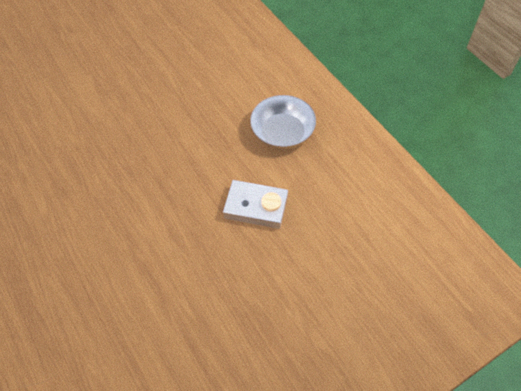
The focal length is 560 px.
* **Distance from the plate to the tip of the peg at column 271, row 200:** 0.8 cm
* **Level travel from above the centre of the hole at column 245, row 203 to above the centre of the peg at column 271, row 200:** 4.0 cm
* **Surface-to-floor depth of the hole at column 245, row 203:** 1.2 cm
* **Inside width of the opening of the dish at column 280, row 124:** 10.4 cm
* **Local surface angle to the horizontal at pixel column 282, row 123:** 0 deg
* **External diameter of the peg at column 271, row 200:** 3.0 cm
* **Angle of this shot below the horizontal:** 58 deg
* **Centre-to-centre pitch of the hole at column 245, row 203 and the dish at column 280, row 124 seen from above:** 16.6 cm
